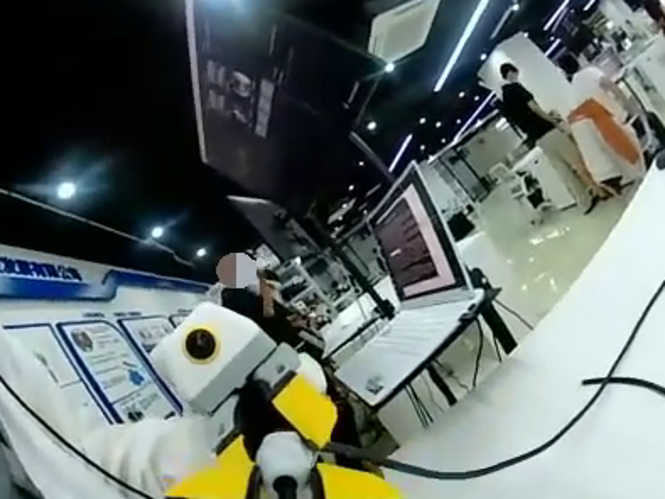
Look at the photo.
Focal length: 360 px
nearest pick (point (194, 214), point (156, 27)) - Point (156, 27).
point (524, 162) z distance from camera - 3.6 m.
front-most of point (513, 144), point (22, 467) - Point (22, 467).
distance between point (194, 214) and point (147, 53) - 2.3 m.
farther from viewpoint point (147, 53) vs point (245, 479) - Point (147, 53).
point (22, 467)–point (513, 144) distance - 6.1 m.
